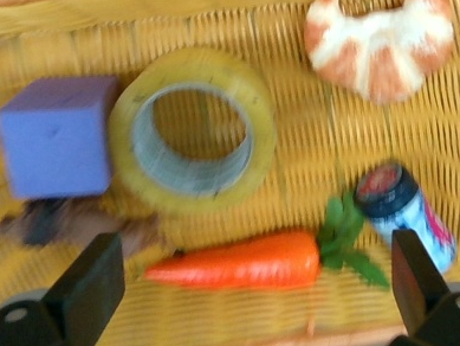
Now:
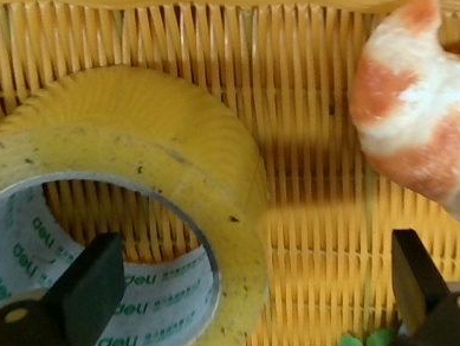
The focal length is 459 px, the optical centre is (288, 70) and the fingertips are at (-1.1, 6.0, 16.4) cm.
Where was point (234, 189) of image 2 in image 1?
[255, 88]
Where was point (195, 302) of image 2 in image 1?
[240, 158]
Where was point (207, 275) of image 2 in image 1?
[245, 143]
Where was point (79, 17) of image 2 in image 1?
[168, 23]
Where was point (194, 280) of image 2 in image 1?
[238, 151]
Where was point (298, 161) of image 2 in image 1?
[287, 89]
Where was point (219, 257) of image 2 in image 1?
[250, 123]
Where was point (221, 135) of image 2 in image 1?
[245, 69]
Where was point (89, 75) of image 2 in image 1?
[175, 51]
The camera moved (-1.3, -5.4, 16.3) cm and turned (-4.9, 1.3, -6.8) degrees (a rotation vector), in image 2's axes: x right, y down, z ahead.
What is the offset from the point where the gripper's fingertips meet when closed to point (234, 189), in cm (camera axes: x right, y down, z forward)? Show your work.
Match in image 1: (255, 88)
Lens distortion: small
Without the rotation = (255, 88) rotated by (4.9, -1.3, 6.8) degrees = (245, 44)
Parallax in y = 44 - 189 = -145 px
Pixels from centre = 44 - 70 = -26 px
Depth = (focal length * move down - pixels from centre * move ahead) / parallax = (459 * (-5.4) - (-26) * 16.3) / (-145) = (-2478.6 - (-423.8)) / (-145) = -2054.8 / (-145) = 14.2 cm
Right of the camera = (x - centre x) * depth / focal length = (234 - 288) * 14.2 / 459 = -1.7 cm
Down from the camera = (y - centre y) * depth / focal length = (189 - 70) * 14.2 / 459 = 3.7 cm
Offset = (right, down, depth) - fingertips = (-1.7, 3.7, 14.2) - (-1.1, 6.0, 16.4) = (-0.6, -2.3, -2.2) cm
Would the fingertips close on that exact spot? no
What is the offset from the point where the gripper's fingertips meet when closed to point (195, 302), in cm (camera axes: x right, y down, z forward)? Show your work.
Match in image 1: (240, 158)
Lens distortion: small
Without the rotation = (240, 158) rotated by (4.9, -1.3, 6.8) degrees = (222, 111)
Parallax in y = 111 - 302 = -191 px
Pixels from centre = 111 - 70 = 41 px
Depth = (focal length * move down - pixels from centre * move ahead) / parallax = (459 * (-5.4) - 41 * 16.3) / (-191) = (-2478.6 - 668.3) / (-191) = -3146.9 / (-191) = 16.5 cm
Right of the camera = (x - centre x) * depth / focal length = (195 - 288) * 16.5 / 459 = -3.3 cm
Down from the camera = (y - centre y) * depth / focal length = (302 - 70) * 16.5 / 459 = 8.3 cm
Offset = (right, down, depth) - fingertips = (-3.3, 8.3, 16.5) - (-1.1, 6.0, 16.4) = (-2.2, 2.3, 0.1) cm
Would the fingertips close on that exact spot? no
